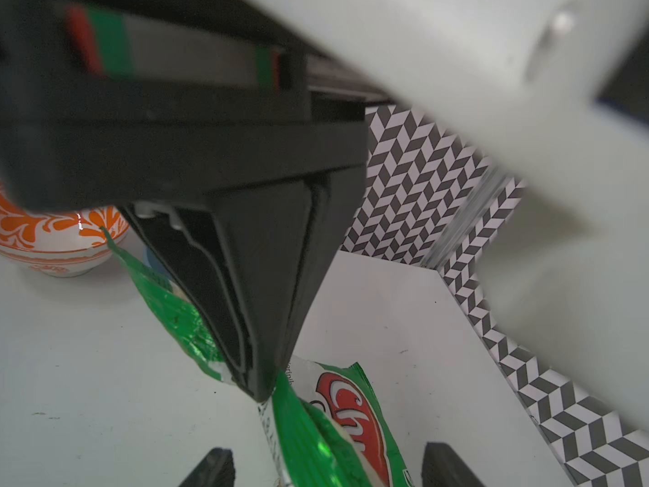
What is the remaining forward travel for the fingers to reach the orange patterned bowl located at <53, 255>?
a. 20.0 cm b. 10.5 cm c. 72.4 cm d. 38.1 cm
a
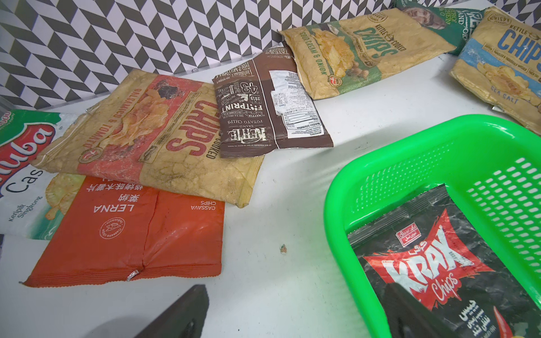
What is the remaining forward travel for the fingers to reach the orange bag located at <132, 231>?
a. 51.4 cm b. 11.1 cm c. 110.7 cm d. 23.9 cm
b
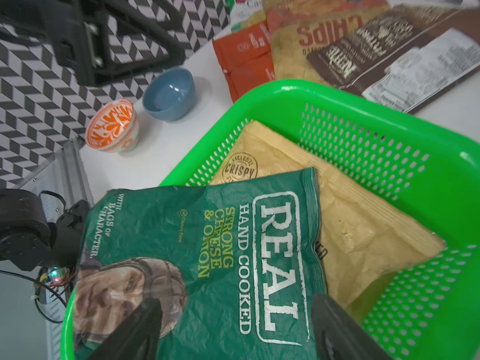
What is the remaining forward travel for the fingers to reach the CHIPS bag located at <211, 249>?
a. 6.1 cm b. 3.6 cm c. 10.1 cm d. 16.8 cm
c
